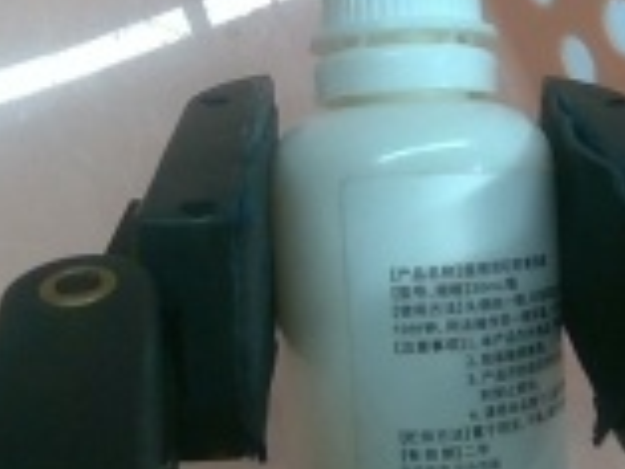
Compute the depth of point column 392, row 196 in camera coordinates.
Roughly 78 mm.
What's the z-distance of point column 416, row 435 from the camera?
Roughly 86 mm.
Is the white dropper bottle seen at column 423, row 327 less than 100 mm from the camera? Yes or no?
Yes.
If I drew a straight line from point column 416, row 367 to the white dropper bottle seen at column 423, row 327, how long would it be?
Roughly 4 mm.
